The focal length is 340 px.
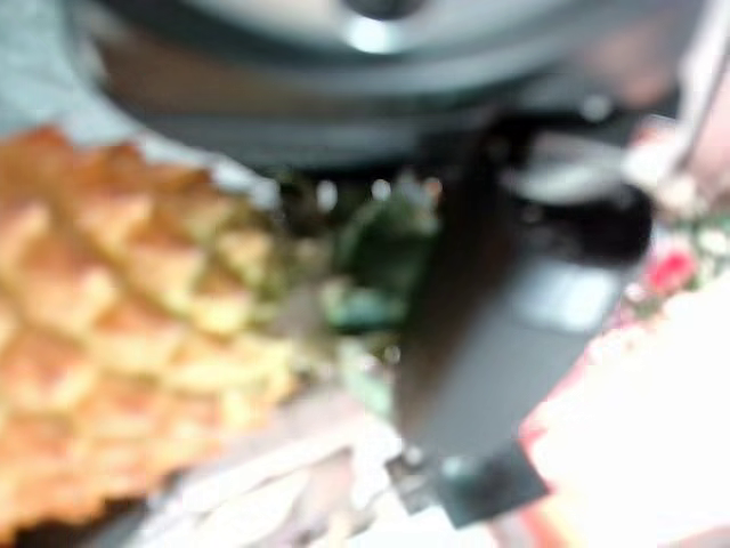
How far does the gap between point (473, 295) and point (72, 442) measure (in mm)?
103

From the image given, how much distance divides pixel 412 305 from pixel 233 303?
52mm

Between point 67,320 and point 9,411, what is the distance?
0.025 metres

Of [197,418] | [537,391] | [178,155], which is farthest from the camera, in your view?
[178,155]

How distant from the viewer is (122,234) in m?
0.090

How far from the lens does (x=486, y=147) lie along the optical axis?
6.2cm

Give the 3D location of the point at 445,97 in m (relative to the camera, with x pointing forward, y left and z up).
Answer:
(0.055, -0.010, 0.030)

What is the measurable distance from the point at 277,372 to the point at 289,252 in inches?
1.59

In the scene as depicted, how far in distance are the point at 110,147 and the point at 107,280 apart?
4.9 cm

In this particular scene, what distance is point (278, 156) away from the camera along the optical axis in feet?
0.232

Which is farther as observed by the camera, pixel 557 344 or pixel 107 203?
pixel 107 203

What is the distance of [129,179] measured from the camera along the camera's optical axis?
3.81 inches

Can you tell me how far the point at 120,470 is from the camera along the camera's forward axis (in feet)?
0.326

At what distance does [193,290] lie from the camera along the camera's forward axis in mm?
95

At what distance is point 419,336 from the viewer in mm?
82

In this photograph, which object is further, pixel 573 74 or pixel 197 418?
pixel 197 418

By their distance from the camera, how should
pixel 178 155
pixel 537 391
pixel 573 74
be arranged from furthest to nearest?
pixel 178 155, pixel 537 391, pixel 573 74

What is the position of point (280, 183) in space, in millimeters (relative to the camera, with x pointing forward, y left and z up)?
(108, 32, 33)

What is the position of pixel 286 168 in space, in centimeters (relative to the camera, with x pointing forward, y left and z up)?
(7.8, 2.1, 2.7)

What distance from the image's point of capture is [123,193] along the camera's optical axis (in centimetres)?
9.3

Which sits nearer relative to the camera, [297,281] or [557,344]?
[557,344]

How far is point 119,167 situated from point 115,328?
0.159 ft

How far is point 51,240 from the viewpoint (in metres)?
0.082
